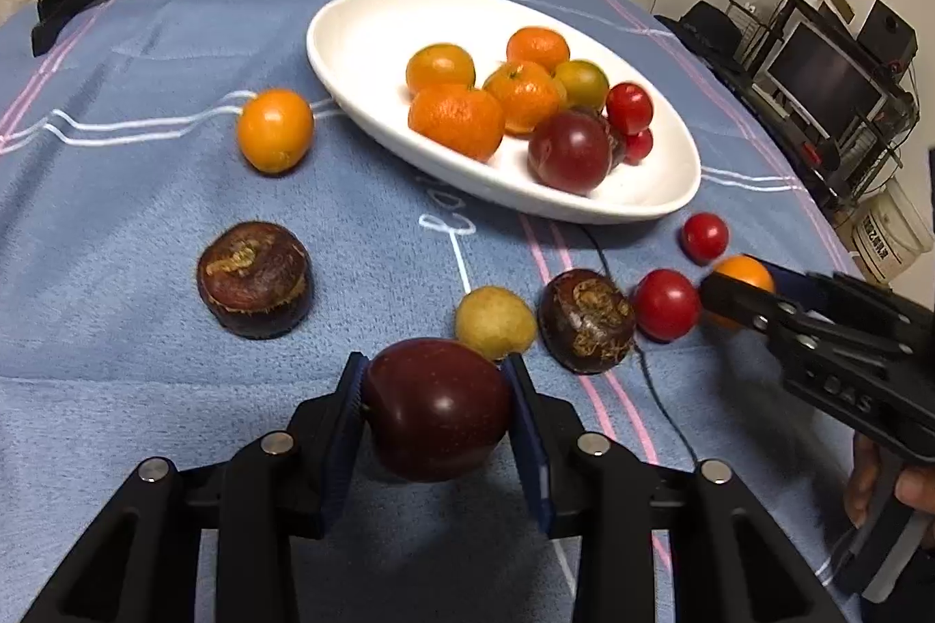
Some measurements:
Could you tell me the width of the dark red plum? Report lengths in millimetres. A rough figure will do.
37 mm

whats closer to the camera the small yellow fruit at 495,321 or the dark red plum
the dark red plum

Find the distance between the red tomato at 666,304 and the orange fruit at 741,273. Report lengths in millimetres. A rough figure will do.
48 mm

